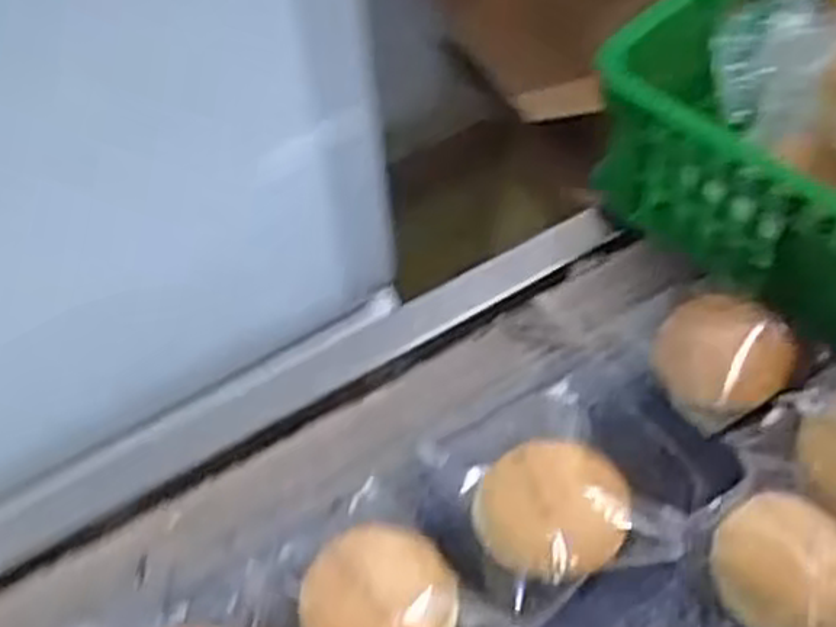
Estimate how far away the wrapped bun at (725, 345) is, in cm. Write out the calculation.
Opposite edges: (652, 352), (798, 352)
Physical size ≈ 10.6 cm
Apparent size = 798 − 652 = 146 px
Focal length ≈ 1040 px
Depth = focal length × physical size / apparent size = 1040 × 10.6 / 146 = 75.5 cm
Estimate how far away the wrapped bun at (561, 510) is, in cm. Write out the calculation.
Opposite edges: (470, 510), (630, 510)
Physical size ≈ 10.8 cm
Apparent size = 630 − 470 = 160 px
Depth = focal length × physical size / apparent size = 1040 × 10.8 / 160 = 70.2 cm
